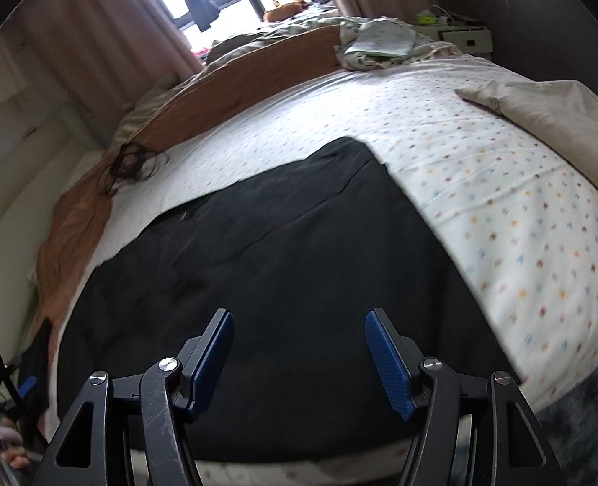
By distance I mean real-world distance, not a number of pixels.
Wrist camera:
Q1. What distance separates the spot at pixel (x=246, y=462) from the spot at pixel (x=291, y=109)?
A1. 25.3 in or so.

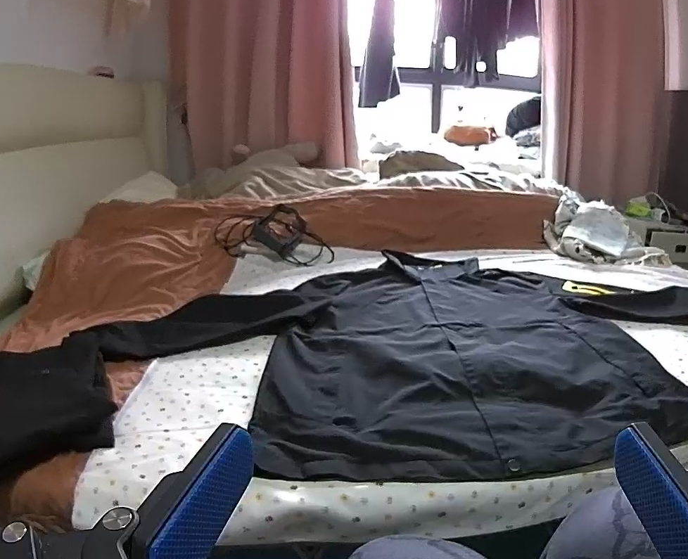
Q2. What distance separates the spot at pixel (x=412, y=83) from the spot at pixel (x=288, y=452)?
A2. 108.3 in or so.

